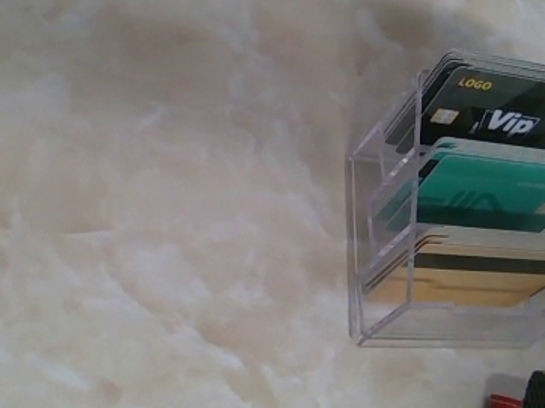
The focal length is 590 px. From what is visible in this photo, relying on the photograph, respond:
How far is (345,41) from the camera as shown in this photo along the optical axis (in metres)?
0.324

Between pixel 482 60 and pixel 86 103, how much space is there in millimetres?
174

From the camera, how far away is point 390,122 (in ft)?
0.922

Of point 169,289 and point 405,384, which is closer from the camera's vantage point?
point 169,289

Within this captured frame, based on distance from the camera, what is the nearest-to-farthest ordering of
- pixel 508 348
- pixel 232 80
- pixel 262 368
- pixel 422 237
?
pixel 422 237, pixel 262 368, pixel 232 80, pixel 508 348

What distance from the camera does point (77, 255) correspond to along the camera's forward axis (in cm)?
25.3

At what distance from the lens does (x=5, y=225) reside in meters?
0.244

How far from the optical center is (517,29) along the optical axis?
0.371 meters

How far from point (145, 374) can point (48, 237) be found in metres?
0.072

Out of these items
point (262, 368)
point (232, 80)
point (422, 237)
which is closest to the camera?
point (422, 237)

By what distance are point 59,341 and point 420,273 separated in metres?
0.159

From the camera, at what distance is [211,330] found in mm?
268

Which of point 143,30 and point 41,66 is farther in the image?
point 143,30

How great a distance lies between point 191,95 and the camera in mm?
286

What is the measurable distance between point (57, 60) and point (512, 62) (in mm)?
201

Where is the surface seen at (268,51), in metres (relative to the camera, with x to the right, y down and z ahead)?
(-0.002, -0.079, 0.306)

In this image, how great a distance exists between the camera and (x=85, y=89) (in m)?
0.268

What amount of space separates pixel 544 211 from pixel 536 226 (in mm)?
12

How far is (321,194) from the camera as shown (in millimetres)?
300

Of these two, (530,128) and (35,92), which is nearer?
(35,92)

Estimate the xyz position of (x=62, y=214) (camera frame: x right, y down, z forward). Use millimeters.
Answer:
(-92, 5, 254)

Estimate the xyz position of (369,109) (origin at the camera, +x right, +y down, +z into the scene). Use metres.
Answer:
(0.052, -0.051, 0.321)

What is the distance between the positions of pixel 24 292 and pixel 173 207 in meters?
0.075
